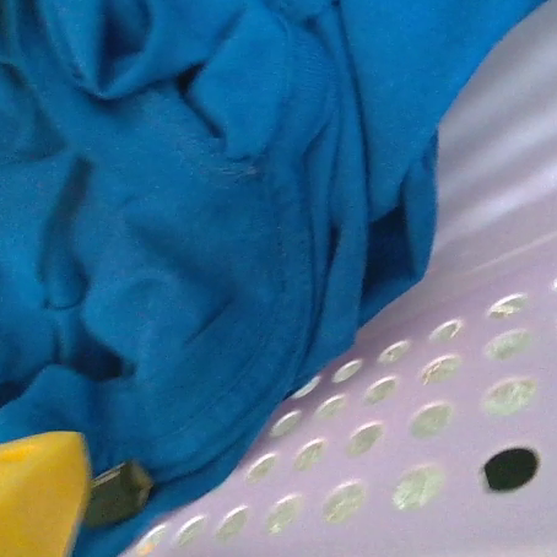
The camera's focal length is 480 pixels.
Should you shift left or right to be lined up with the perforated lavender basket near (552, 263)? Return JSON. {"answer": "right"}
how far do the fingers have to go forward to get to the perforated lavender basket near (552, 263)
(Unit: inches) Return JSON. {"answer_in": 1.5}
